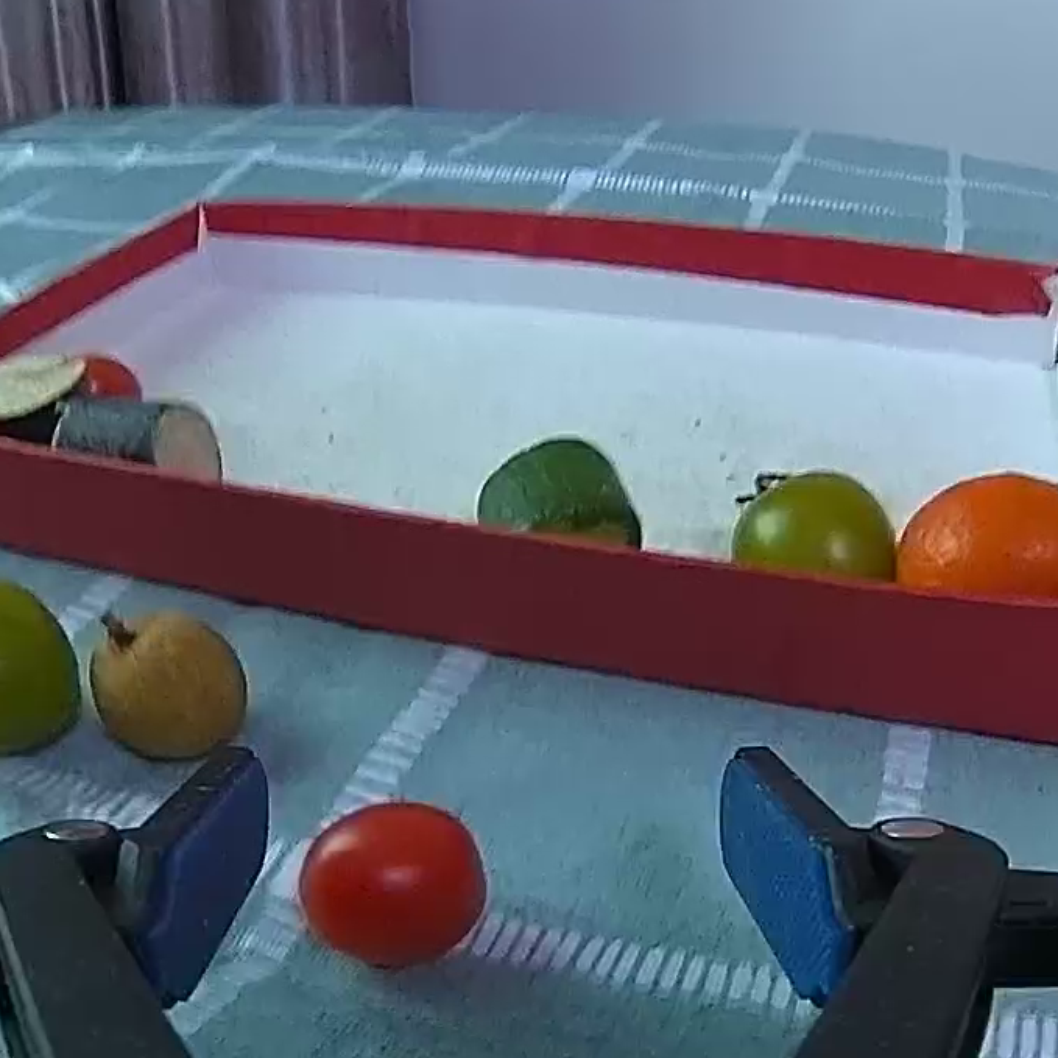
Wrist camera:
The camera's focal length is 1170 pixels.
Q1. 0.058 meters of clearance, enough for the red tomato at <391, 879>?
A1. Yes.

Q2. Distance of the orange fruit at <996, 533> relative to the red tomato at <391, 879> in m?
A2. 0.126 meters.

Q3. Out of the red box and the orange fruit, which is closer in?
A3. The orange fruit.

